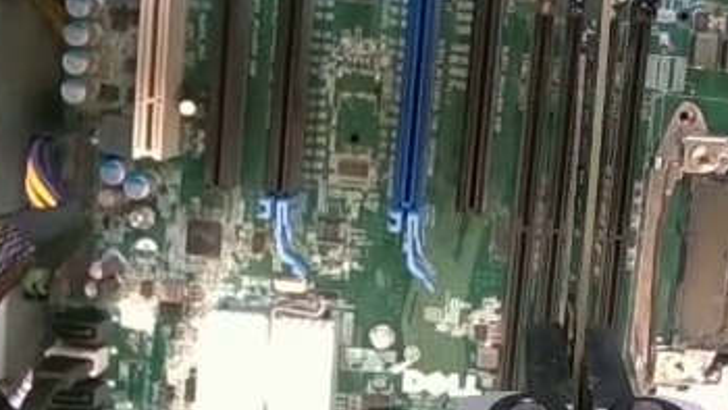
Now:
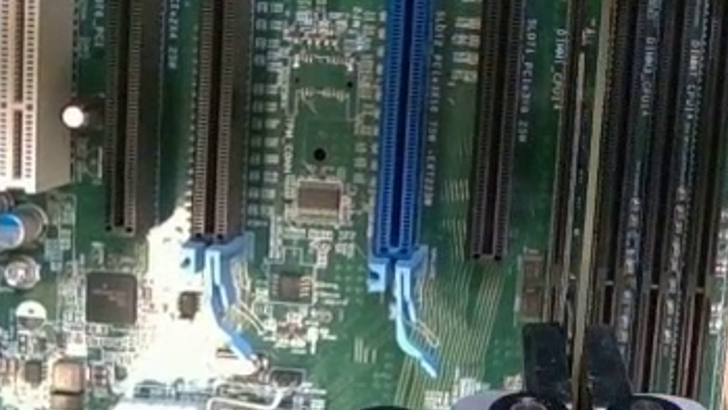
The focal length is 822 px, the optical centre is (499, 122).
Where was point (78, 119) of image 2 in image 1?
[190, 110]
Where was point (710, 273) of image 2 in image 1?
[626, 226]
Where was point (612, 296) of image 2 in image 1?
[557, 241]
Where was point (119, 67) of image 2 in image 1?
[219, 74]
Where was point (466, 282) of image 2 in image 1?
[457, 229]
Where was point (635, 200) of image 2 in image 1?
[574, 174]
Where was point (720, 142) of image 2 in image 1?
[634, 134]
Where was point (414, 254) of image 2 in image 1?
[420, 209]
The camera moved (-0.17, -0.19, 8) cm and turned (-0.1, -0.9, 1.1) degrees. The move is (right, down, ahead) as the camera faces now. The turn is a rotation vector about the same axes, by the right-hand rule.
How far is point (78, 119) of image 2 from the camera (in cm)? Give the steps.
Match in image 1: (190, 110)
Lens distortion: small
With the camera's turn undone = (190, 110) rotated by (0.1, 0.9, -1.1) degrees = (204, 114)
Shift in x = 204 - 78 = 126 px
Pixels from centre = 204 - 499 = -295 px
Depth = (focal length * move right - pixels from centre * move ahead) / shift = (822 * (-0.17) - (-295) * 8) / 126 = (-139.74 - (-2360)) / 126 = 2220.26 / 126 = 17.6 cm
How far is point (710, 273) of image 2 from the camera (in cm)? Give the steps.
Match in image 1: (626, 226)
Lens distortion: small
With the camera's turn undone = (626, 226) rotated by (0.1, 0.9, -1.1) degrees = (641, 222)
Shift in x = 641 - 710 = -69 px
Pixels from centre = 641 - 499 = 142 px
Depth = (focal length * move right - pixels from centre * move ahead) / shift = (822 * (-0.17) - 142 * 8) / (-69) = (-139.74 - 1136) / (-69) = -1275.74 / (-69) = 18.5 cm
